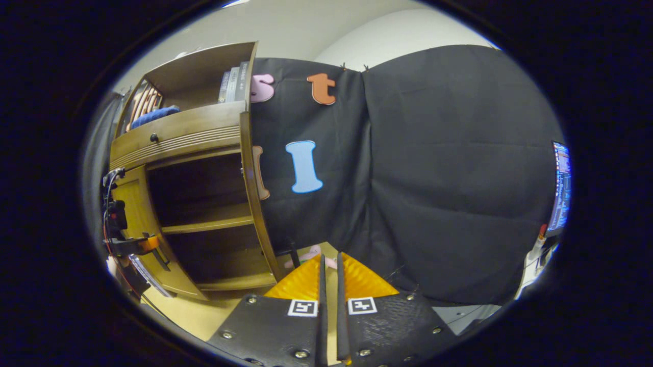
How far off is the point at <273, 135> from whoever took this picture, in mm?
794 millimetres, roughly.
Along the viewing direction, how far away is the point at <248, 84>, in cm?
It's 38.2 centimetres away.
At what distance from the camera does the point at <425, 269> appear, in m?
About 0.726 metres from the camera.
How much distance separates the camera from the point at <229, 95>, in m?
It's 0.411 metres away.
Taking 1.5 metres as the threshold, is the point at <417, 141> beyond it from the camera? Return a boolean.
false
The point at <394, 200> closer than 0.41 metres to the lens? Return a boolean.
false
